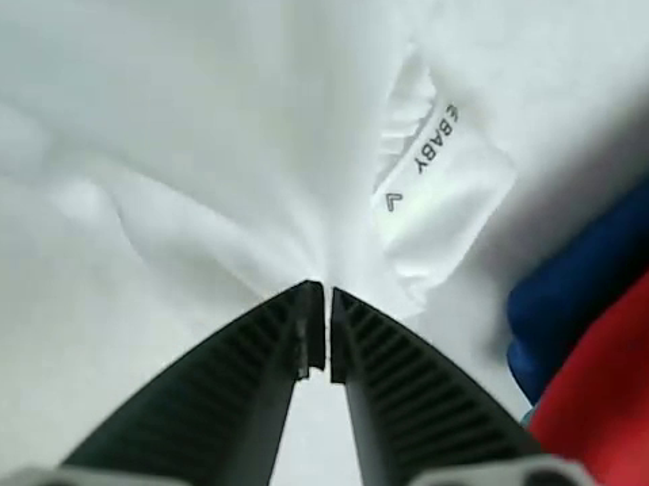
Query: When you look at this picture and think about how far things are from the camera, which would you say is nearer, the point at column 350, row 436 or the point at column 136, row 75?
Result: Looks like the point at column 136, row 75.
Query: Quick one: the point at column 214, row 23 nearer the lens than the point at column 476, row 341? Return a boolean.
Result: true
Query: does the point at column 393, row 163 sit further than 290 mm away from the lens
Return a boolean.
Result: false
